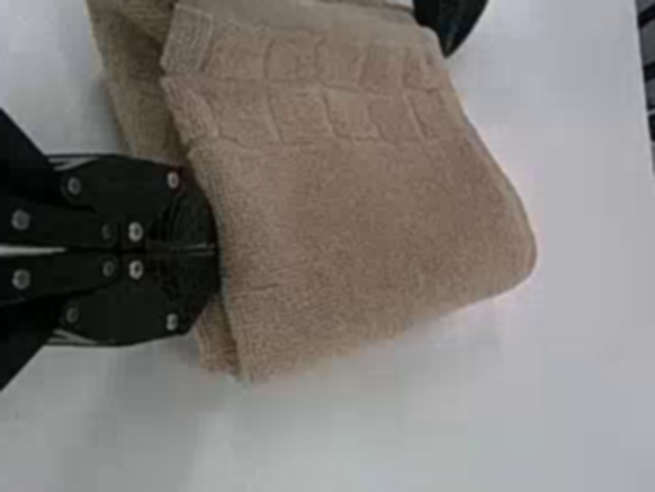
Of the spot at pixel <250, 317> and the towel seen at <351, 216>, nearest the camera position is the spot at pixel <250, 317>.
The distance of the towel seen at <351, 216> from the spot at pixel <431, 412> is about 12 centimetres.
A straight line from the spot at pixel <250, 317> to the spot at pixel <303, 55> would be 13 centimetres long.
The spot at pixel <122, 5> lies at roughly 20 centimetres from the camera.
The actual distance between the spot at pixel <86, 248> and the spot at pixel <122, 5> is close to 11 centimetres.
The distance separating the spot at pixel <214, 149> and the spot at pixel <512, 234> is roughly 16 centimetres.
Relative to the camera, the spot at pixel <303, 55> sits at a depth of 23 centimetres.
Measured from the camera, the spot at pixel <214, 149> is 20 centimetres away.
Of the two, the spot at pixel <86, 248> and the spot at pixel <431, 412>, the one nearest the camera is the spot at pixel <86, 248>.
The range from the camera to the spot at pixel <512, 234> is 26 centimetres.
